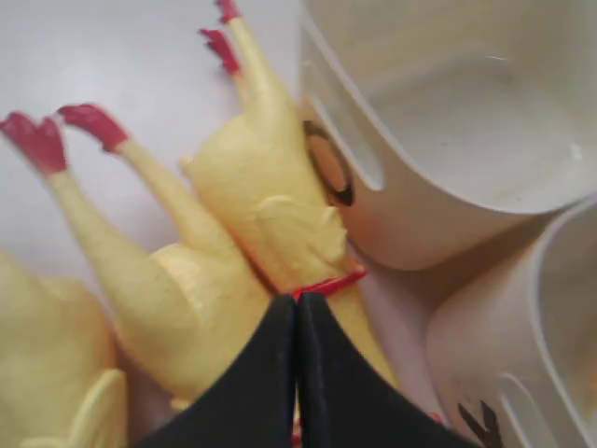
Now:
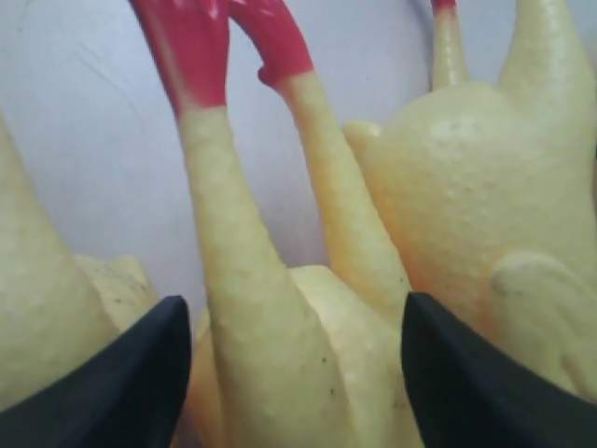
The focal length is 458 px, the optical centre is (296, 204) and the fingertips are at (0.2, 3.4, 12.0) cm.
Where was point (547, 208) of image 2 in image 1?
[275, 170]
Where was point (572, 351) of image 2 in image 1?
[311, 241]
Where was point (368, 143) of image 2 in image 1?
[189, 167]
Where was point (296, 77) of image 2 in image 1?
[118, 145]
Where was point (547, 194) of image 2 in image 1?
[273, 163]
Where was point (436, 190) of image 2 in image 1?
[220, 180]
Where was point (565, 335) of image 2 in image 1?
[304, 234]
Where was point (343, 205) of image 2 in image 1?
[173, 204]
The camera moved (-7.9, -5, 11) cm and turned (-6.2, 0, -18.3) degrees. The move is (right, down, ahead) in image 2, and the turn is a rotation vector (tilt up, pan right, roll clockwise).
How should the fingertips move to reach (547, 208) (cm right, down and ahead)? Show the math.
In image 1: (275, 170)
Lens distortion: small
Corrected for the turn = (275, 170) rotated by (6.2, 0, 18.3) degrees = (295, 115)
Disparity in x = 295 − 547 = -252 px
Pixels from centre = 295 − 296 = -1 px
Depth = (focal length × move right − pixels from centre × move ahead) ÷ disparity = (458 × (-7.9) − (-1) × 11) ÷ (-252) = (-3618.2 − (-11)) ÷ (-252) = -3607.2 ÷ (-252) = 14.3 cm
Right of the camera = (x − centre x) × depth ÷ focal length = (547 − 296) × 14.3 ÷ 458 = 7.8 cm
Down from the camera = (y − centre y) × depth ÷ focal length = (208 − 204) × 14.3 ÷ 458 = 0.1 cm
From the fingertips = (right, down, depth) − fingertips = (7.8, 0.1, 14.3) − (0.2, 3.4, 12.0) = (7.6, -3.3, 2.3) cm
Between the fingers? no
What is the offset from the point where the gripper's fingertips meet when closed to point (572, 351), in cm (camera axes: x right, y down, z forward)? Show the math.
In image 1: (311, 241)
Lens distortion: small
Corrected for the turn = (311, 241) rotated by (6.2, 0, 18.3) degrees = (306, 195)
Disparity in x = 306 − 572 = -266 px
Pixels from centre = 306 − 296 = 10 px
Depth = (focal length × move right − pixels from centre × move ahead) ÷ disparity = (458 × (-7.9) − 10 × 11) ÷ (-266) = (-3618.2 − 110) ÷ (-266) = -3728.2 ÷ (-266) = 14.0 cm
Right of the camera ≈ 8.3 cm
Down from the camera ≈ 4.4 cm
From the fingertips = (right, down, depth) − fingertips = (8.3, 4.4, 14.0) − (0.2, 3.4, 12.0) = (8.1, 1.0, 2.0) cm
Between the fingers? no
